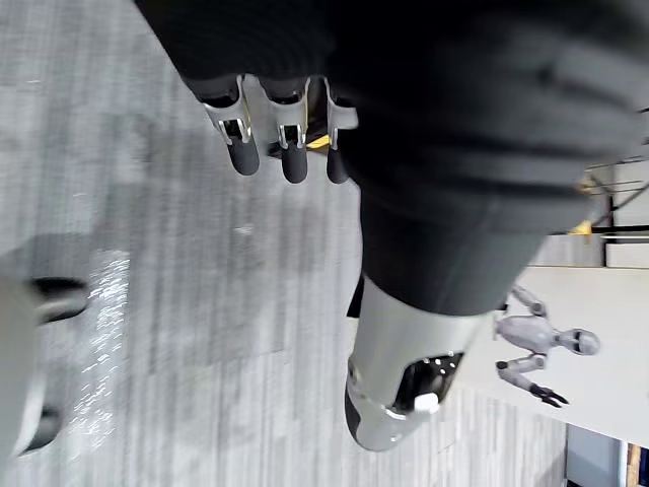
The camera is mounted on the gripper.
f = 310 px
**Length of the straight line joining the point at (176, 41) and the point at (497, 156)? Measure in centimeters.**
7.3 centimeters.

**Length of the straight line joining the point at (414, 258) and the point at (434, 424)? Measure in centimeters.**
100.8 centimeters.

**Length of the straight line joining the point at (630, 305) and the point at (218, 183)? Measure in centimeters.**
89.0 centimeters.

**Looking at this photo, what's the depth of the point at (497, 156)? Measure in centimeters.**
5.3 centimeters.

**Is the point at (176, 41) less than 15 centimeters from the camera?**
Yes.

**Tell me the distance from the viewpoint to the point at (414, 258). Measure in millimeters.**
69 millimeters.

